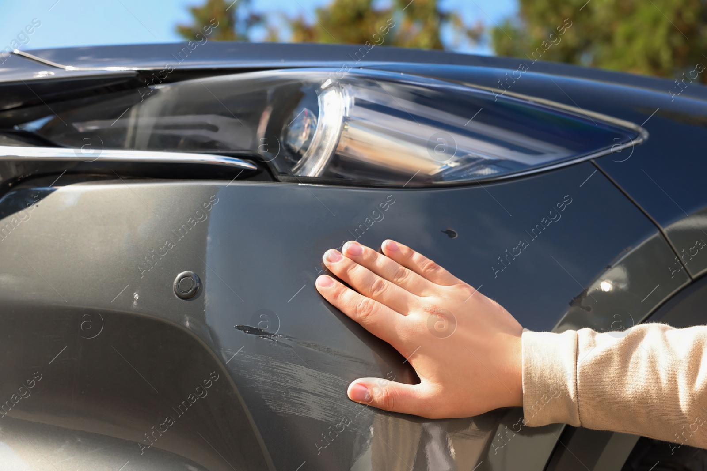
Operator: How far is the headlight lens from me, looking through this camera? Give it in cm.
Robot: approx. 56.6 centimeters
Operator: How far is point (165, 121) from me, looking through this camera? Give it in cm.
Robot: approx. 59.9 centimeters
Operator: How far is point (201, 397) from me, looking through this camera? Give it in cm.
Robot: approx. 50.1 centimeters
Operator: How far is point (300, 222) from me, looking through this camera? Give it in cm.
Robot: approx. 53.3 centimeters
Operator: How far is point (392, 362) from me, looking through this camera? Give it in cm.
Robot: approx. 51.1 centimeters
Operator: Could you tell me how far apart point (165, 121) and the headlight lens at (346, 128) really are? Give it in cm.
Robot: approx. 16.0 centimeters
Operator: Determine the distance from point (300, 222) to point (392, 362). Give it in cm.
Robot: approx. 12.7 centimeters
